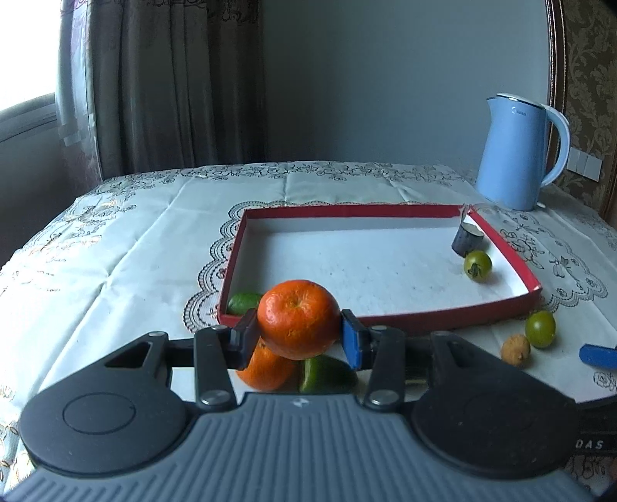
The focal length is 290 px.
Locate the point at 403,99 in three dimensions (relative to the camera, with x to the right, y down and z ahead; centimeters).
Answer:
(42.4, -60.7, 103.8)

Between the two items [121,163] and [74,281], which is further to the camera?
[121,163]

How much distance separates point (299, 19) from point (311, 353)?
1.340 meters

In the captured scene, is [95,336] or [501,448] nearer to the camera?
[501,448]

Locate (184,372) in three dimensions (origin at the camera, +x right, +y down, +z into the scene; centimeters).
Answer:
(-8.8, 9.6, 19.1)

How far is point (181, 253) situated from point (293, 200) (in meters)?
0.206

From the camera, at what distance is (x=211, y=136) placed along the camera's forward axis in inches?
37.07

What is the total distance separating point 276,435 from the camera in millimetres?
49

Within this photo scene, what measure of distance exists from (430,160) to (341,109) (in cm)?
44.7

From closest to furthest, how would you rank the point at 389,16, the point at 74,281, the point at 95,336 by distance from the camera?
the point at 95,336 → the point at 74,281 → the point at 389,16

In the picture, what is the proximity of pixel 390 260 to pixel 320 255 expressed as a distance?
0.079 metres

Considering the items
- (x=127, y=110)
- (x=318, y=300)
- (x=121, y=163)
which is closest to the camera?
(x=318, y=300)

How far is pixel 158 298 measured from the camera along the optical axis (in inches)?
10.24

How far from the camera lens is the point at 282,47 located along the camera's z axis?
1.060 meters

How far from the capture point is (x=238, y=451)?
0.044m

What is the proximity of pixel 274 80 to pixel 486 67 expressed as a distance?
0.941 metres

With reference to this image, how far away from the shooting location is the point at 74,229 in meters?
0.384

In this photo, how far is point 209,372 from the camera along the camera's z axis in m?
0.072

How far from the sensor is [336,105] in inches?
44.51

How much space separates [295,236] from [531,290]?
0.934ft

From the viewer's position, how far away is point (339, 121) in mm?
1161

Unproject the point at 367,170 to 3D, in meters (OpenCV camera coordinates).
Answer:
(0.144, -0.162, 0.601)

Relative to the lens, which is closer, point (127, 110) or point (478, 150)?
point (127, 110)
